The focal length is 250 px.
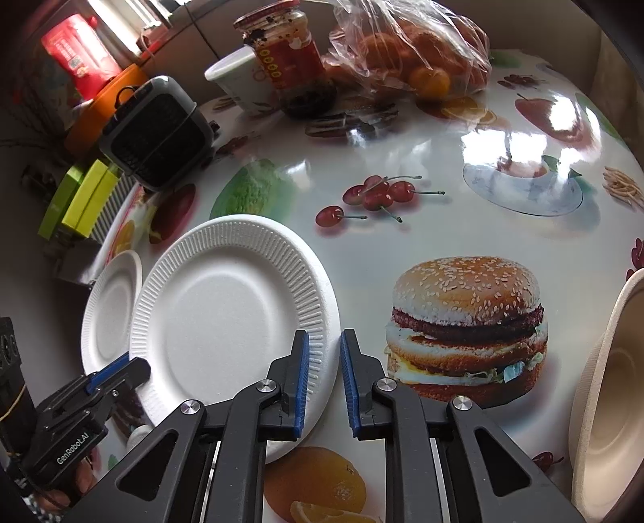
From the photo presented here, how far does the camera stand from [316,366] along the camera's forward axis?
121 millimetres

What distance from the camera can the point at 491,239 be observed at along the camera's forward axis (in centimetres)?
12.1

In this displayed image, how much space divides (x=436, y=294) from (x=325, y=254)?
0.234ft

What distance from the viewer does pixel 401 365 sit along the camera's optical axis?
0.115 metres

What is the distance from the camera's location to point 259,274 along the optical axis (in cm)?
15.8

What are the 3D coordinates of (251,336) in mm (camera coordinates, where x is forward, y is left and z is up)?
(146, 43, -39)

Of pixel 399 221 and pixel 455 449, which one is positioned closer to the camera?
pixel 455 449

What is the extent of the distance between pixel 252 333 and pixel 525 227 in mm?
186

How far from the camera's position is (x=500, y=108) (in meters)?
0.154

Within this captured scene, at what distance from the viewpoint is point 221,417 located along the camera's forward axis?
0.213ft

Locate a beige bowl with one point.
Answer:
[608, 390]

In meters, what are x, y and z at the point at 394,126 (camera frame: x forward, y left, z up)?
(0.181, -0.063, 0.127)

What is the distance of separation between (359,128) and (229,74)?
0.548 feet

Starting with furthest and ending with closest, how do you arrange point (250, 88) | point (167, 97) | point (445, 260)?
1. point (250, 88)
2. point (167, 97)
3. point (445, 260)

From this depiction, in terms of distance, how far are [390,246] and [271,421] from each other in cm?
11.2

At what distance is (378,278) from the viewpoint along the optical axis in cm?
13.7

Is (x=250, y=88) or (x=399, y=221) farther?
(x=250, y=88)

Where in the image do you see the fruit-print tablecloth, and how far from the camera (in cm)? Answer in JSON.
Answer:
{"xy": [443, 225], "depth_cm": 13.5}

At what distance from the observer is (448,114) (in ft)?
0.553
